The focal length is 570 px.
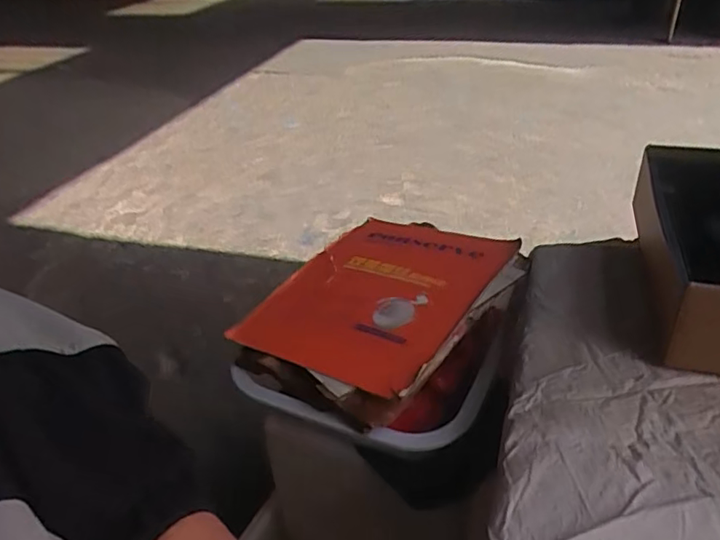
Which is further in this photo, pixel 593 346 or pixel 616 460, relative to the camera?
pixel 593 346

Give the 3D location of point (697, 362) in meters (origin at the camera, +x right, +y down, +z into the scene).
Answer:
(0.296, 0.082, 0.502)

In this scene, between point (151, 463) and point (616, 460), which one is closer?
point (151, 463)

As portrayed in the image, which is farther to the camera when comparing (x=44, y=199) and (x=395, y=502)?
(x=44, y=199)

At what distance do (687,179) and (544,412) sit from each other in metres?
0.388

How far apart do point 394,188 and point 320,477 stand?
5.253 ft

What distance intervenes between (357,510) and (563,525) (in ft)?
1.013

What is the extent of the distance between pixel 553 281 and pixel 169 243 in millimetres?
1464

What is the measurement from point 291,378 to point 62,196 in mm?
1843

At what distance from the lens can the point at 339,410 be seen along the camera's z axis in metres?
0.568

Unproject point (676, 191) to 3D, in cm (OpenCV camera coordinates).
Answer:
(37.5, -9.4, 67.6)

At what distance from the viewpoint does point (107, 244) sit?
1.844 m

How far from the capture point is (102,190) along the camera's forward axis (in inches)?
83.36

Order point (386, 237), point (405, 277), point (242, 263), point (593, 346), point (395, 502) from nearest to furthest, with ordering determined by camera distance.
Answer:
point (593, 346)
point (395, 502)
point (405, 277)
point (386, 237)
point (242, 263)

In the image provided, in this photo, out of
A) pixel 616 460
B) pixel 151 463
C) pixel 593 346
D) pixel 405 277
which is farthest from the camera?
pixel 405 277

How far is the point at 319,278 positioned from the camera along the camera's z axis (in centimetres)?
72.1

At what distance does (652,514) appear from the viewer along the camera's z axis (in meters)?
0.395

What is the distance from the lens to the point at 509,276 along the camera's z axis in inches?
26.70

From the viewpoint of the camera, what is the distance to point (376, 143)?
244.7 centimetres

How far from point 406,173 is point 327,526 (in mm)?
1630

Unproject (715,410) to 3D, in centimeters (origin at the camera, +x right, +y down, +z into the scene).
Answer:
(29.2, 11.6, 46.9)

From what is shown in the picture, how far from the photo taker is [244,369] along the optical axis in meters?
0.647

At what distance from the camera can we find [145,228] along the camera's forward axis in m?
1.916
